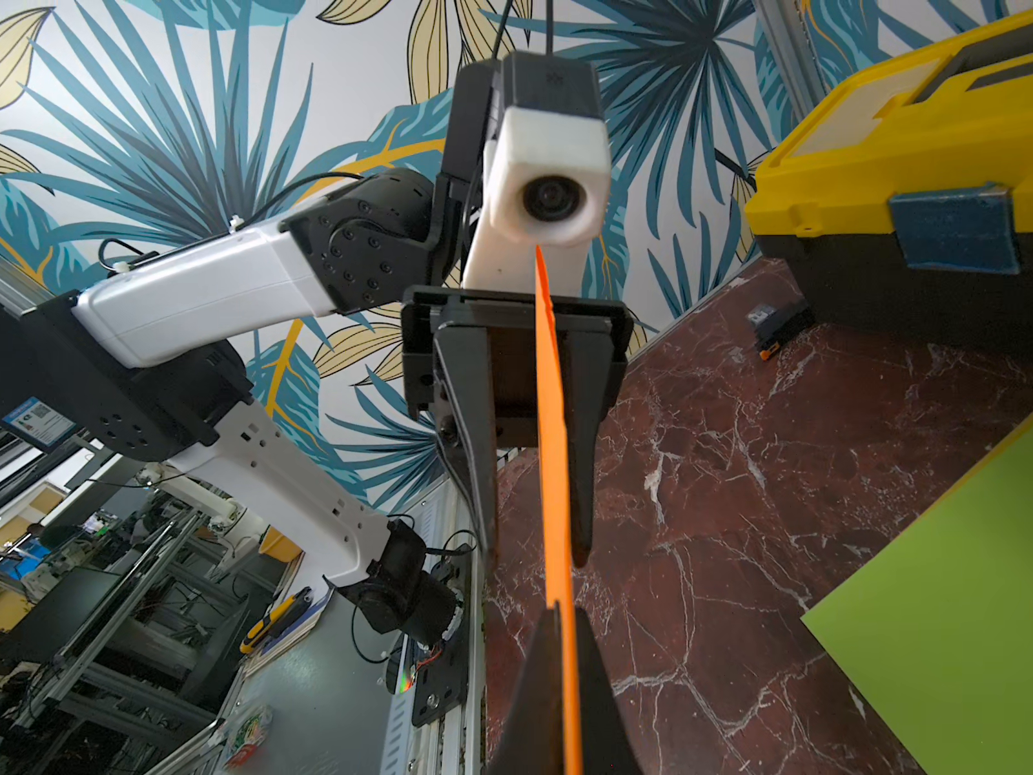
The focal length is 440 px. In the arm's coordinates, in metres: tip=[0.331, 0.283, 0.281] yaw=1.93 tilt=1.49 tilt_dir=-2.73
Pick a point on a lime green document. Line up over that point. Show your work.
Lime green document: pixel (1006, 631)
Going straight down, the gripper lands: below the image
Offset right in the image ≈ 0.126 m
Offset up in the image ≈ 0.085 m
Image right, in the arm's axes = (cos(yaw), sin(yaw)) = (cos(1.93), sin(1.93)) = (-0.352, 0.936)
Image up, in the arm's axes = (-sin(yaw), cos(yaw)) = (-0.936, -0.352)
Move = offset right · image right + offset up · image up = 0.126 · (-0.352, 0.936) + 0.085 · (-0.936, -0.352) = (-0.124, 0.088) m
New position = tip + move = (0.331, 0.283) + (-0.124, 0.088) = (0.207, 0.371) m
Length of the move = √((-0.124)² + 0.088²) = 0.152 m
Lined up to begin with (within 0.02 m)? 0.152 ≥ 0.02, so no
